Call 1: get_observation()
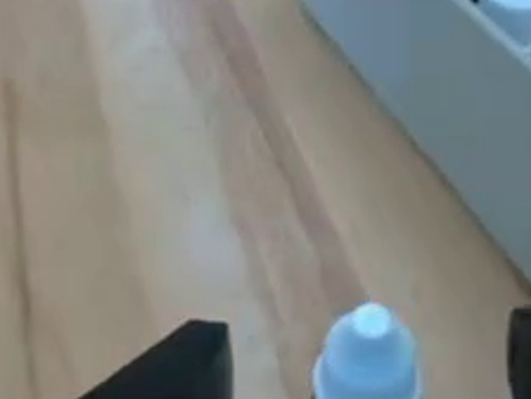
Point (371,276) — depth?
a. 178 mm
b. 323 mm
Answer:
a
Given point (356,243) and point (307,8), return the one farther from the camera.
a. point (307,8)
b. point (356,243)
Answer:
a
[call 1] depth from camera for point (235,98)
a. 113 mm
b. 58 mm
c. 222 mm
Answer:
c
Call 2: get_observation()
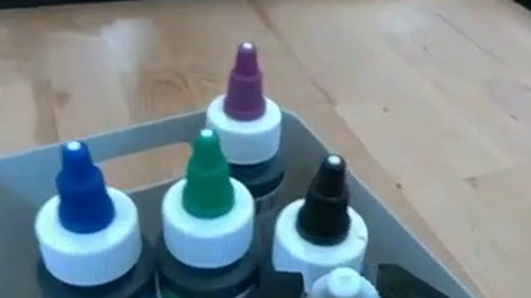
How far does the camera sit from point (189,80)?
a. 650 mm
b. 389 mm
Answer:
b
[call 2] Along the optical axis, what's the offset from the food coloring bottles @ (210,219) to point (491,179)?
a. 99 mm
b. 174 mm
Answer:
b
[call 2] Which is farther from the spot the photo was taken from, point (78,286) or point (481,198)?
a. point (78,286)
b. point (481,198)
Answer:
b
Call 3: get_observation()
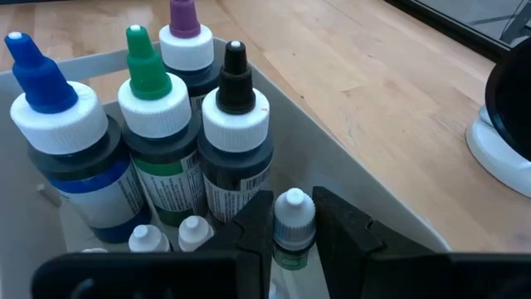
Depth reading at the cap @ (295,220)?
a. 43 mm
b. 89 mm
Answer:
b
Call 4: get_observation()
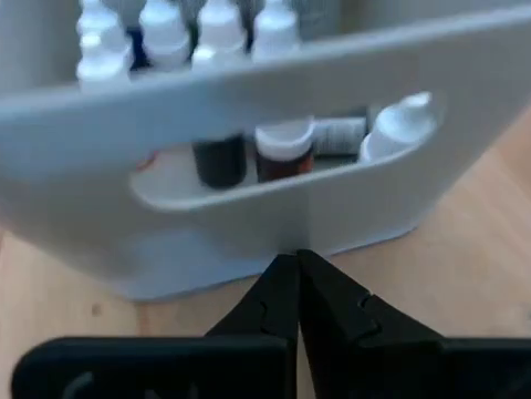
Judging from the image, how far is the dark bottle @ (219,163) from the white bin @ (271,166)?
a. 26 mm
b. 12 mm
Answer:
a
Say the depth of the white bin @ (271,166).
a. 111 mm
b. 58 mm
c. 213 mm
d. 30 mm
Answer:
a
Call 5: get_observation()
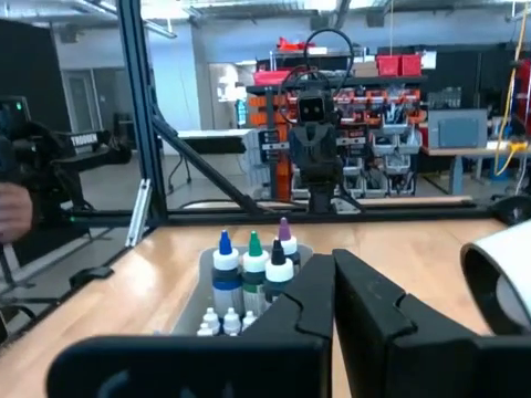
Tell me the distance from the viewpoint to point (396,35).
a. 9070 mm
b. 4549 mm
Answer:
b
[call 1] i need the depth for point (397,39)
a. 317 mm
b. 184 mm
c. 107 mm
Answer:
b
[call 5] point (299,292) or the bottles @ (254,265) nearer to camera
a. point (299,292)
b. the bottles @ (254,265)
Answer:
a
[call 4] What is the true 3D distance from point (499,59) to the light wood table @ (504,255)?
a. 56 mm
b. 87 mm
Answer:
b
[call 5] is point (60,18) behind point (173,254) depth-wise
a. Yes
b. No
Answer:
a
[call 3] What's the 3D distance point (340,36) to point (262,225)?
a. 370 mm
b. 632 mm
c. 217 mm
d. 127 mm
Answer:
a
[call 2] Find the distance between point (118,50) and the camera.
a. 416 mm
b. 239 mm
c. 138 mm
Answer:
a
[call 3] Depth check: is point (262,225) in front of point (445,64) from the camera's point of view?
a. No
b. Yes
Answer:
b
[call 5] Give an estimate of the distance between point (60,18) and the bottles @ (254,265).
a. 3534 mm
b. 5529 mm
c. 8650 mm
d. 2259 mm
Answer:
b
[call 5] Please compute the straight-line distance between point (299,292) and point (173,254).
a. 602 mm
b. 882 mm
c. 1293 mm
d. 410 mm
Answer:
a
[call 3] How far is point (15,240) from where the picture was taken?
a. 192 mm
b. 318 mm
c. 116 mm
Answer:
c
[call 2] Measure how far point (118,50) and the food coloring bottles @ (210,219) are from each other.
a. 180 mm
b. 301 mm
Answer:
b
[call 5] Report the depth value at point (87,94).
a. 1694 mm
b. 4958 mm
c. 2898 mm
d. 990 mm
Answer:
b
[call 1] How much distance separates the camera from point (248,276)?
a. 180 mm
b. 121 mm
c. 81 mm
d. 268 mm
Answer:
a
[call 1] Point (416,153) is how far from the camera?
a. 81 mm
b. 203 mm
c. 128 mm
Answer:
b
